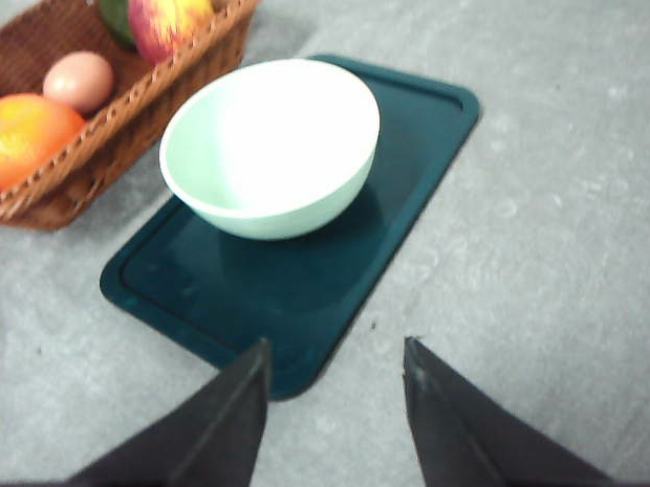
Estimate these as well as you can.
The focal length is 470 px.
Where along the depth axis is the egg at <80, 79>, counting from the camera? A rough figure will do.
38cm
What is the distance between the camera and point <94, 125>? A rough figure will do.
31cm
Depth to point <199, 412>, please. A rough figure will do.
9cm
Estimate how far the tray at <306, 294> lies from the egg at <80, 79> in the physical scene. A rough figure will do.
26cm
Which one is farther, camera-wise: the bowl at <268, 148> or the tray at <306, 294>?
the bowl
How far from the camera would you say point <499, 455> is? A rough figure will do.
7cm
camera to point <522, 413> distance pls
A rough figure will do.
24cm
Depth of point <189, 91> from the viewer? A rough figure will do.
39cm
